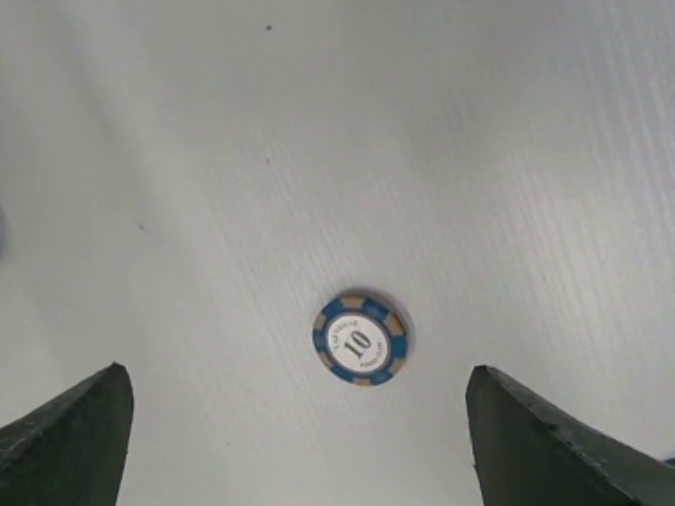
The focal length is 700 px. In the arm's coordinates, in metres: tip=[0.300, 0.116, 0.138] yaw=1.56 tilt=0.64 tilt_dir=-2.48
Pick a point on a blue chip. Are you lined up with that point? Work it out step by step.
Blue chip: at (359, 329)
Where the gripper would land if lowered straight down: (448, 226)
Offset right in the image: about -0.031 m
Offset up in the image: about -0.047 m
Image right, in the arm's axes = (cos(yaw), sin(yaw)) = (cos(1.56), sin(1.56)) = (0.011, 1.000)
Image up, in the arm's axes = (-sin(yaw), cos(yaw)) = (-1.000, 0.011)
Move = offset right * image right + offset up * image up = -0.031 * (0.011, 1.000) + (-0.047) * (-1.000, 0.011) = (0.047, -0.032) m
Target = tip + move = (0.300, 0.116) + (0.047, -0.032) = (0.347, 0.084) m
Length of the move = sqrt(0.047^2 + (-0.032)^2) = 0.057 m
Lined up (within 0.02 m)? 0.057 >= 0.02, so no
